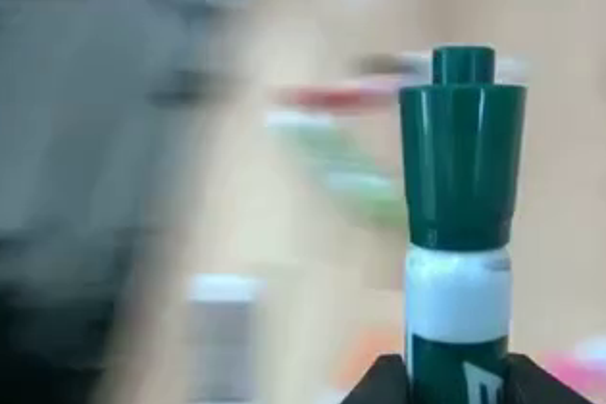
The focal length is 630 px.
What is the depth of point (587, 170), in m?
0.330
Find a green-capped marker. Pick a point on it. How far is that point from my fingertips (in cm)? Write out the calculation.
Where the fingertips would meet: pixel (452, 374), depth ≈ 10.9 cm
Green-capped marker: pixel (460, 285), depth ≈ 8.8 cm
Ahead = object depth − fingertip depth = 8.8 − 10.9 = -2.1 cm
Right of the fingertips ≈ -0.1 cm
Down from the fingertips ≈ -1.6 cm
Total distance = √(ahead² + right² + down²) = √((-2.1)² + (-0.1)² + (-1.6)²) = 2.6 cm
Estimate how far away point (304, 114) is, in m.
0.446
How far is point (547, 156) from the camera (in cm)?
34.4
